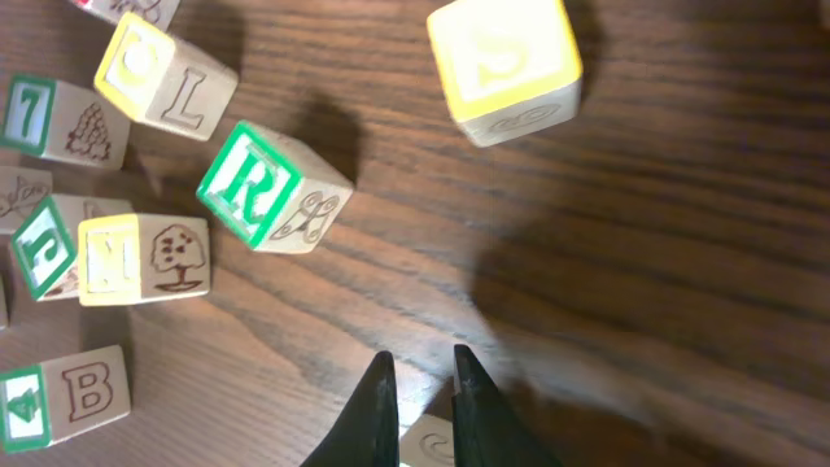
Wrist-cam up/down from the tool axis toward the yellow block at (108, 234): up
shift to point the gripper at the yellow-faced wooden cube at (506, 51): right: 22 mm, up: 69 mm
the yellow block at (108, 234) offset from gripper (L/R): left: 105 mm
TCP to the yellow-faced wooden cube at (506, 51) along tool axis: 36 mm
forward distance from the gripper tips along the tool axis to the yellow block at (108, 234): 58 mm
